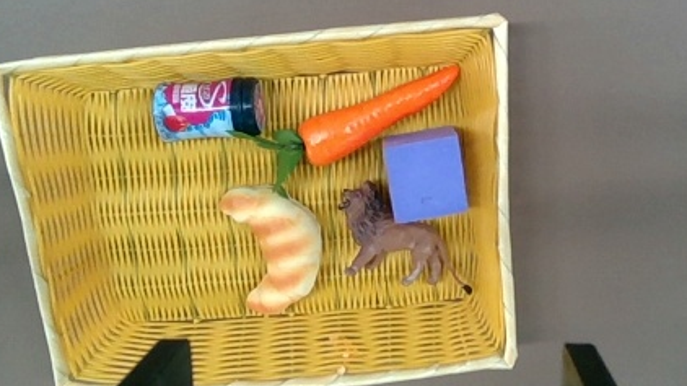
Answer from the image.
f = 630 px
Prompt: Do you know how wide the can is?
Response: 0.042 meters

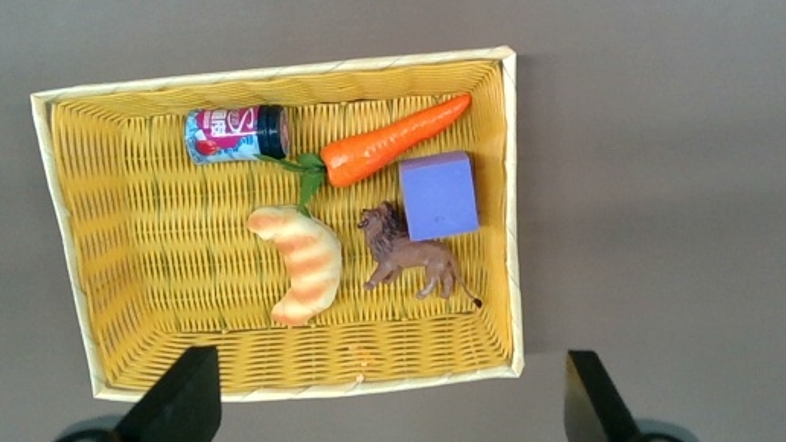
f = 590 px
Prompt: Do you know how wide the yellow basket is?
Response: 0.380 meters

